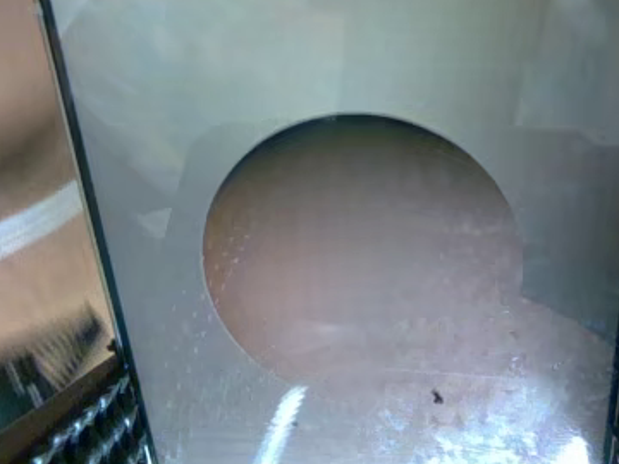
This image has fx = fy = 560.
Laterally, the phone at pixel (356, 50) lies away from the gripper tips by 0.3 cm to the left.
Going by the hand-eye camera, the hand must shift toward the phone up.
